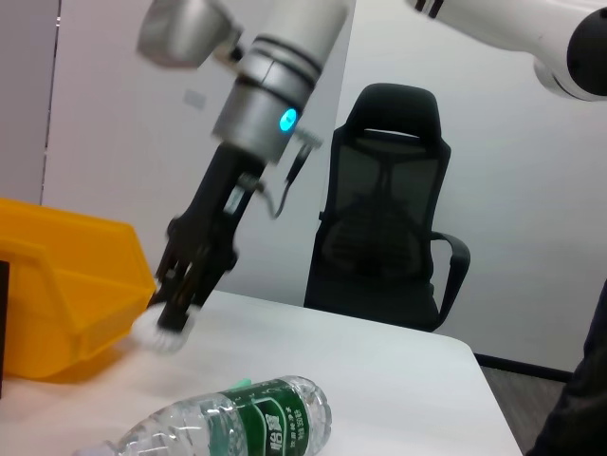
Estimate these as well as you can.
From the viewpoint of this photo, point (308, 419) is 40.4 cm away.
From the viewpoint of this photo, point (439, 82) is 252.7 cm away.
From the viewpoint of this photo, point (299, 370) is 59.3 cm away.
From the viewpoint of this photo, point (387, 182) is 229.0 cm away.
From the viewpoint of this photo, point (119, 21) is 79.1 cm away.
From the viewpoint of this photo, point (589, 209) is 264.1 cm away.
